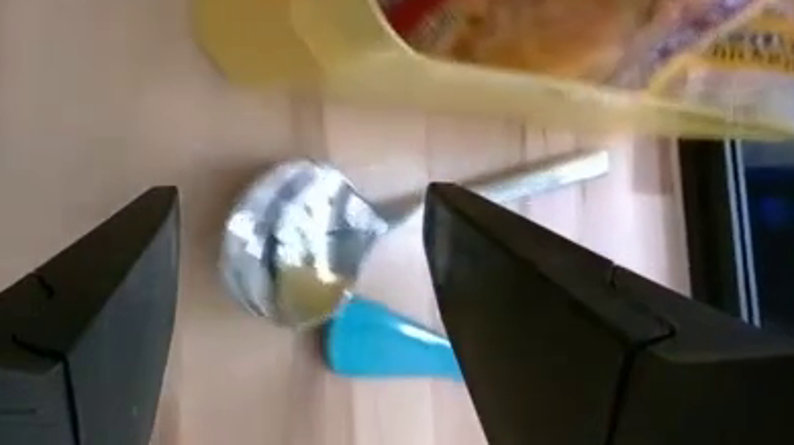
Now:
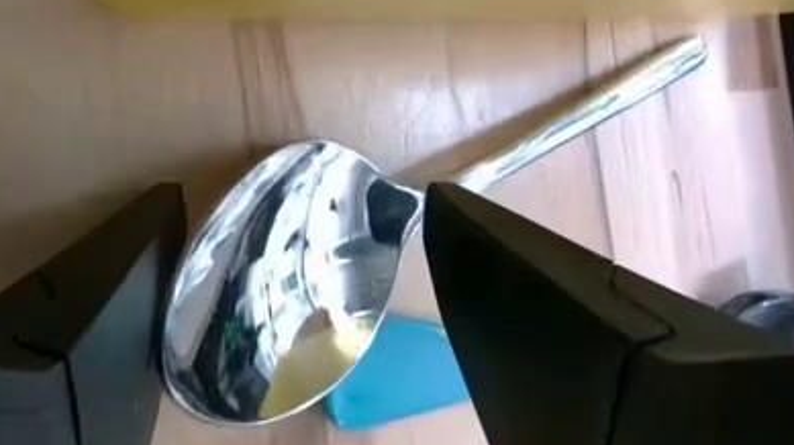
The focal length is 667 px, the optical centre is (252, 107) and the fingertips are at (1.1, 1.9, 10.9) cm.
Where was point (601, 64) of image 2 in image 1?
[534, 154]
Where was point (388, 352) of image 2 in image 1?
[359, 322]
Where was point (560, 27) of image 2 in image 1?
[505, 126]
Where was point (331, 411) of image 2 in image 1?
[328, 358]
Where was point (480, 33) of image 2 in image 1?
[449, 122]
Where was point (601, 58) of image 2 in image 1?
[535, 150]
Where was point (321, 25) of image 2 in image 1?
[349, 104]
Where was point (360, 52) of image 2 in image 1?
[370, 124]
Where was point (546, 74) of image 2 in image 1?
[493, 154]
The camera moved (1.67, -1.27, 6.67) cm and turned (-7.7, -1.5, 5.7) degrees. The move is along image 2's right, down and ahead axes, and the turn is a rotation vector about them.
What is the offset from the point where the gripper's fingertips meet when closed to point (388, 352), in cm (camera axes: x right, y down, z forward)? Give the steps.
In image 1: (359, 322)
Lens distortion: small
Corrected for the turn = (359, 322) rotated by (7.7, 1.5, -5.7) degrees = (389, 215)
Shift in y = 215 - 352 = -137 px
Pixels from centre = 215 - 107 = 108 px
Depth = (focal length · move down - pixels from centre · move ahead) / shift = (667 · (-1.27) - 108 · 6.67) / (-137) = (-847.09 - 720.36) / (-137) = -1567.45 / (-137) = 11.4 cm
Right of the camera = (x - centre x) · depth / focal length = (388 - 252) · 11.4 / 667 = 2.3 cm
Down from the camera = (y - centre y) · depth / focal length = (352 - 107) · 11.4 / 667 = 4.2 cm
Offset = (right, down, depth) - fingertips = (2.3, 4.2, 11.4) - (1.1, 1.9, 10.9) = (1.2, 2.3, 0.5) cm
Would closing now pinch that exact spot? no
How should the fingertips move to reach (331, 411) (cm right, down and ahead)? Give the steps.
In image 1: (328, 358)
Lens distortion: small
Corrected for the turn = (328, 358) rotated by (7.7, 1.5, -5.7) degrees = (362, 252)
Shift in y = 252 - 411 = -159 px
Pixels from centre = 252 - 107 = 145 px
Depth = (focal length · move down - pixels from centre · move ahead) / shift = (667 · (-1.27) - 145 · 6.67) / (-159) = (-847.09 - 967.15) / (-159) = -1814.24 / (-159) = 11.4 cm
Right of the camera = (x - centre x) · depth / focal length = (331 - 252) · 11.4 / 667 = 1.4 cm
Down from the camera = (y - centre y) · depth / focal length = (411 - 107) · 11.4 / 667 = 5.2 cm
Offset = (right, down, depth) - fingertips = (1.4, 5.2, 11.4) - (1.1, 1.9, 10.9) = (0.3, 3.3, 0.5) cm
Would closing now pinch that exact spot? no
